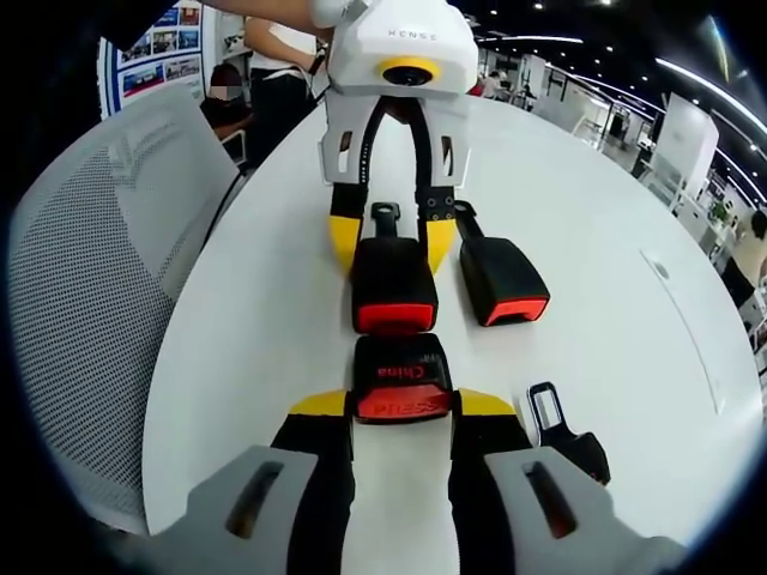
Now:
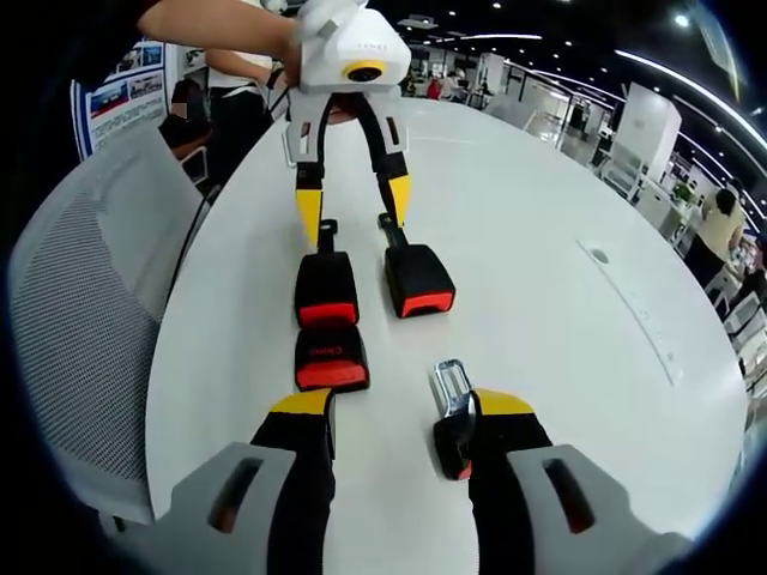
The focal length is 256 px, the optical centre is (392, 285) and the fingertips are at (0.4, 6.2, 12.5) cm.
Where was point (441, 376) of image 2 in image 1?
[533, 402]
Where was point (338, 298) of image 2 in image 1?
[410, 297]
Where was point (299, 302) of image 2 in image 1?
[356, 298]
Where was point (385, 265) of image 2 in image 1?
[461, 261]
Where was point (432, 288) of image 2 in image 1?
[524, 292]
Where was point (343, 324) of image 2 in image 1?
[415, 330]
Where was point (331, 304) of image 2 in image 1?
[402, 304]
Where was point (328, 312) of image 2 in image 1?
[399, 313]
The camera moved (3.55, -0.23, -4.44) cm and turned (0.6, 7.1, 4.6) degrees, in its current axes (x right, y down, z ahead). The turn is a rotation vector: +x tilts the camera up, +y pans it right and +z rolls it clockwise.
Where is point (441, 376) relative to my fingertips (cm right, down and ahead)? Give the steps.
In image 1: (533, 402)
Lens distortion: too large to triangulate
Depth ≈ 17.6 cm
Right of the camera ≈ 3.6 cm
Down from the camera ≈ 6.6 cm
From the fingertips = (right, down, depth) − fingertips = (3.6, 6.6, 17.6) − (0.4, 6.2, 12.5) = (3.2, 0.4, 5.1) cm
Would the fingertips close on that exact spot? no
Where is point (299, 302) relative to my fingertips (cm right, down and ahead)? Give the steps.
In image 1: (356, 298)
Lens distortion: too large to triangulate
Depth ≈ 18.1 cm
Right of the camera ≈ -6.9 cm
Down from the camera ≈ 1.2 cm
From the fingertips = (right, down, depth) − fingertips = (-6.9, 1.2, 18.1) − (0.4, 6.2, 12.5) = (-7.3, -5.0, 5.6) cm
Would the fingertips close on that exact spot? no
